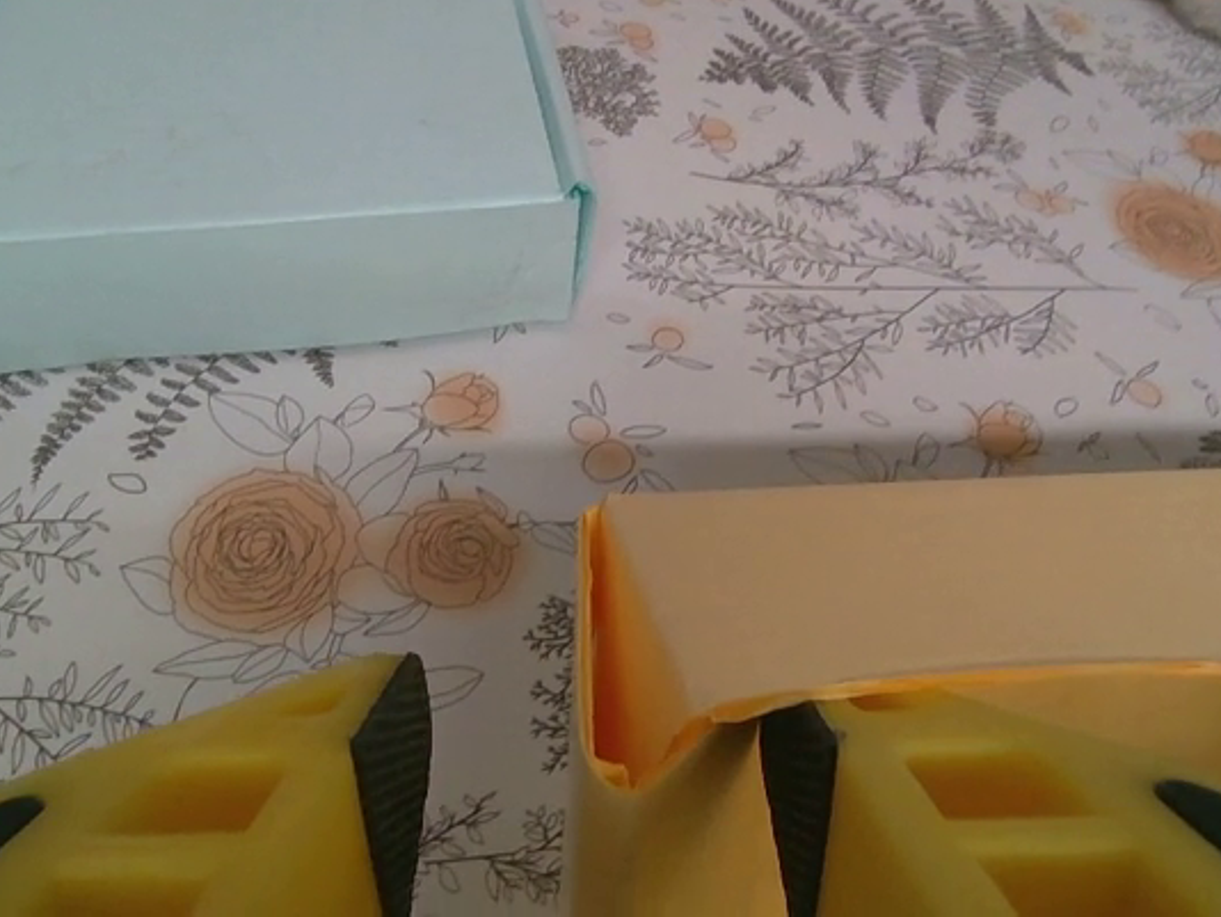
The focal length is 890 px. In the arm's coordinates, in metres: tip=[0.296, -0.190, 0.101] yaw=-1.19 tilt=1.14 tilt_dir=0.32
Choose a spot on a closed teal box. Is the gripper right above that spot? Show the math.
Closed teal box: at (229, 163)
Spot straight below the gripper: (535, 862)
Offset right in the image ≈ -0.077 m
Offset up in the image ≈ 0.135 m
Image right, in the arm's axes = (cos(yaw), sin(yaw)) = (cos(-1.19), sin(-1.19)) = (0.372, -0.928)
Image up, in the arm's axes = (-sin(yaw), cos(yaw)) = (0.928, 0.372)
Move = offset right × image right + offset up × image up = -0.077 × (0.372, -0.928) + 0.135 × (0.928, 0.372) = (0.097, 0.122) m
Goal = tip + move = (0.296, -0.190) + (0.097, 0.122) = (0.393, -0.068) m
Distance to move = √(0.097² + 0.122²) = 0.156 m
Lined up (within 0.02 m)? 0.156 ≥ 0.02, so no
